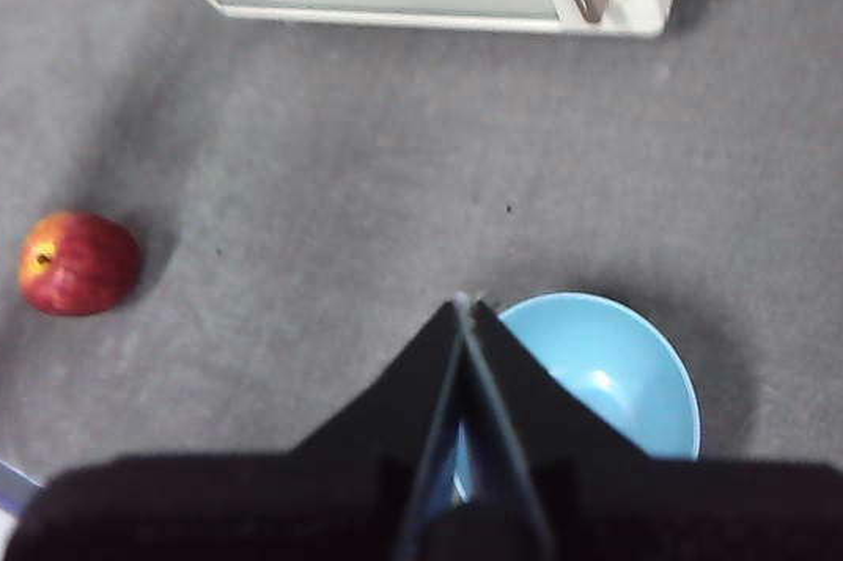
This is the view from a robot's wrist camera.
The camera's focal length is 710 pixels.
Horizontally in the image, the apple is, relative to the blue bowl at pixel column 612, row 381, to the left.
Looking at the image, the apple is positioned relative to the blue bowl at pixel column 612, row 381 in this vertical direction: up.
